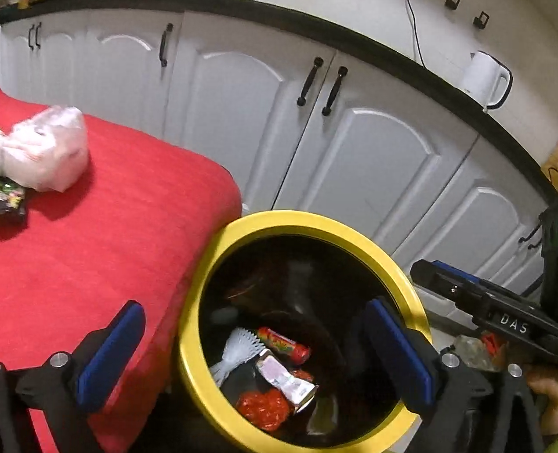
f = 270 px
Looking through the camera, the yellow-rimmed bin at [204, 285] is about 8.7 in away.
From where the picture was taken, the point at [176, 113] is about 27.2 in away.
The camera is separated from the red-covered counter at [77, 258] by 5.2 in.
The image puts the point at [25, 152] at a depth of 4.5 in.
The point at [422, 32] is at a depth of 29.9 in.
